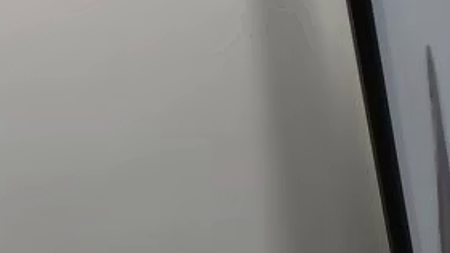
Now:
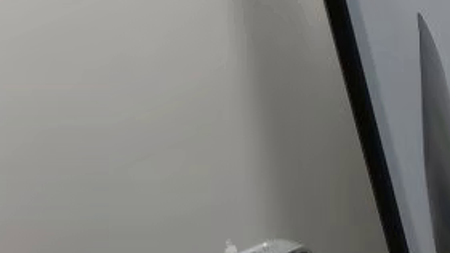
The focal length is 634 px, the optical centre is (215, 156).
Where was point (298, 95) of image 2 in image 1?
[318, 141]
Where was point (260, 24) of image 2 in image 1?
[283, 70]
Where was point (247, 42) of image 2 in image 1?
[270, 87]
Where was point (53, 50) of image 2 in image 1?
[75, 85]
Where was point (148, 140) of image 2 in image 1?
[166, 179]
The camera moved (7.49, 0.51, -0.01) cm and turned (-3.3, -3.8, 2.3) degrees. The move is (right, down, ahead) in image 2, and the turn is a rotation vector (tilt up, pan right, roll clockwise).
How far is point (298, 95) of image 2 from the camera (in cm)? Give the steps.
In image 1: (318, 141)
Lens distortion: small
Without the rotation = (318, 141) rotated by (3.3, 3.8, -2.3) degrees = (361, 99)
Disparity in x = 361 - 298 = 63 px
Pixels from centre = 361 - 215 = 146 px
Depth = (focal length · move right - pixels from centre · move ahead) / disparity = (634 · 7.49 - 146 · (-0.01)) / 63 = (4748.66 - (-1.46)) / 63 = 4750.12 / 63 = 75.4 cm
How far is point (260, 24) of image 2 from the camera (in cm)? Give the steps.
In image 1: (283, 70)
Lens distortion: small
Without the rotation = (283, 70) rotated by (3.3, 3.8, -2.3) degrees = (322, 28)
Disparity in x = 322 - 260 = 62 px
Pixels from centre = 322 - 215 = 107 px
Depth = (focal length · move right - pixels from centre · move ahead) / disparity = (634 · 7.49 - 107 · (-0.01)) / 62 = (4748.66 - (-1.07)) / 62 = 4749.73 / 62 = 76.6 cm
